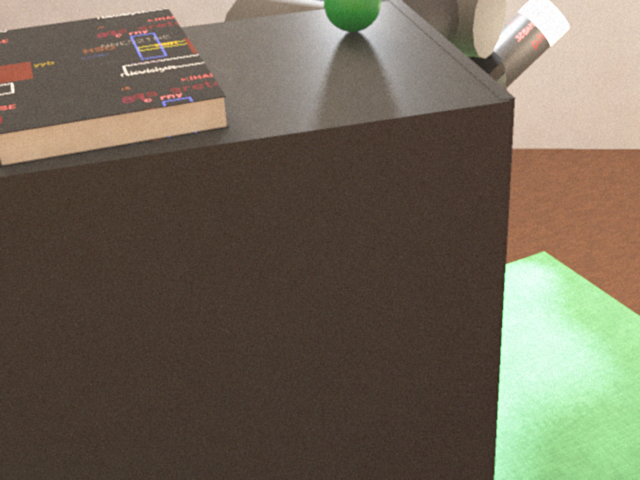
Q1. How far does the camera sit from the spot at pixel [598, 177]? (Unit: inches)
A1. Approximately 149.4 in.

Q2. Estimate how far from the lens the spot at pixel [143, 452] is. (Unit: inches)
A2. Approximately 31.4 in.

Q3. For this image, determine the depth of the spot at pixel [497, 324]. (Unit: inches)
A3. Approximately 32.5 in.

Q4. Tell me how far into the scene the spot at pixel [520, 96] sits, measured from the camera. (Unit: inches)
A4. Approximately 155.2 in.

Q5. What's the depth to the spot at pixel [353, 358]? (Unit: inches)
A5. Approximately 31.7 in.

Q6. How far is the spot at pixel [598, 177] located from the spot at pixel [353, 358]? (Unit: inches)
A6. Approximately 125.9 in.

